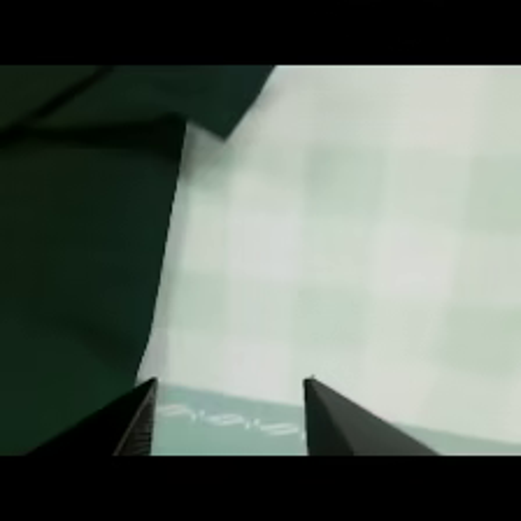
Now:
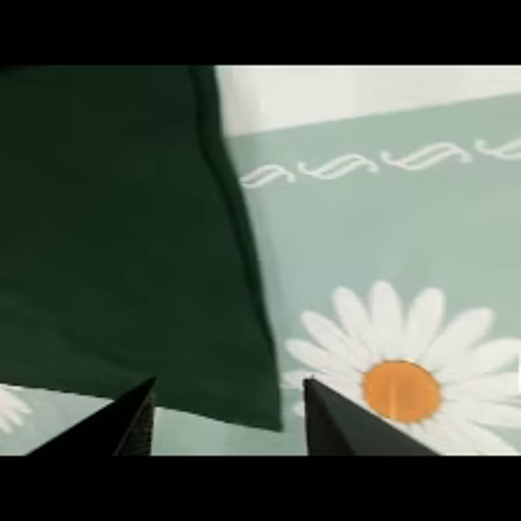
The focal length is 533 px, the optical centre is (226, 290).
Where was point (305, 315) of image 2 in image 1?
out of view
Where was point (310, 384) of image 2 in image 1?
on the gripper
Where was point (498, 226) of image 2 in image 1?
out of view
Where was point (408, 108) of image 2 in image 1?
[448, 429]
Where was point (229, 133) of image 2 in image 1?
hidden
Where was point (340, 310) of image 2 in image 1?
out of view
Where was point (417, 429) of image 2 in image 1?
out of view
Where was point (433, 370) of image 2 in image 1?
out of view
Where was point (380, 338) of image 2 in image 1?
out of view
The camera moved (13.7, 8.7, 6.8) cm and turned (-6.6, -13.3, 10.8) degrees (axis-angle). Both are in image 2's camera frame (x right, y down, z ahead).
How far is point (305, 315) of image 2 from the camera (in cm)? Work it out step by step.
Same point in image 1: out of view, so can't triangulate
Depth: about 27.3 cm
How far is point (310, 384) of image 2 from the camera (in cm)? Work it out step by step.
Same point in image 1: it moves with the camera, so can't triangulate
Depth: about 18.8 cm
